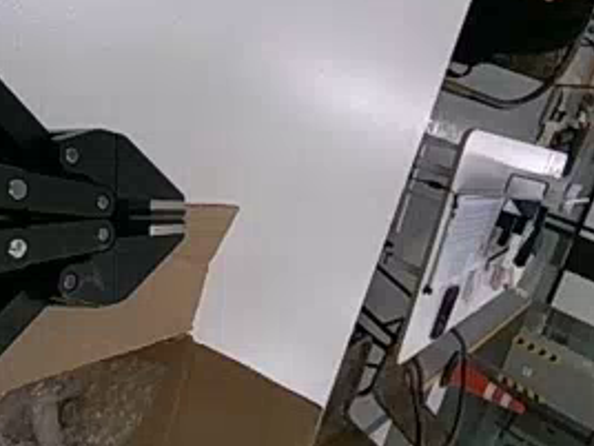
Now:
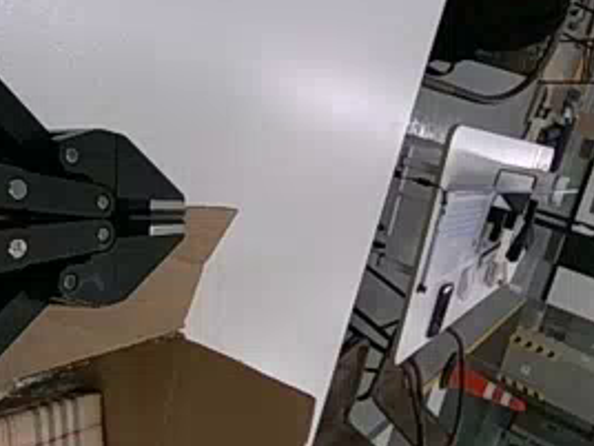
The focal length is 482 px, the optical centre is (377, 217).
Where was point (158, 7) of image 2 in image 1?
[187, 16]
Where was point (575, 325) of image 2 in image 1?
[578, 329]
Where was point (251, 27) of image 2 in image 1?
[276, 36]
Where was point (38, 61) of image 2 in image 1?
[71, 68]
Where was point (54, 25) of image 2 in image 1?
[87, 33]
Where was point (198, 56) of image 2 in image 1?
[223, 64]
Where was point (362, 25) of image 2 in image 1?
[384, 33]
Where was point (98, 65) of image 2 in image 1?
[127, 72]
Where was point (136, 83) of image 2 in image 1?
[163, 89]
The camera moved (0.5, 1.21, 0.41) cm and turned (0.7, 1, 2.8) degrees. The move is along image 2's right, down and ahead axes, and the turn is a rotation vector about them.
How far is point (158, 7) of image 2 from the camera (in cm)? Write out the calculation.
Match in image 1: (187, 16)
Lens distortion: small
Corrected for the turn = (187, 16) rotated by (-0.7, -1, -2.8) degrees = (169, 31)
Disparity in y = 31 - 7 = 24 px
Pixels from centre = 31 - 217 = -186 px
Depth = (focal length * move down - pixels from centre * move ahead) / disparity = (482 * 1.21 - (-186) * 0.41) / 24 = (583.22 - (-76.26)) / 24 = 659.48 / 24 = 27.5 cm
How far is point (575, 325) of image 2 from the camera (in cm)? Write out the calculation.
Match in image 1: (578, 329)
Lens distortion: small
Corrected for the turn = (578, 329) rotated by (-0.7, -1, -2.8) degrees = (574, 325)
Disparity in x = 574 - 575 = -1 px, too small to triangulate
Estimated depth ~ 828.5 cm
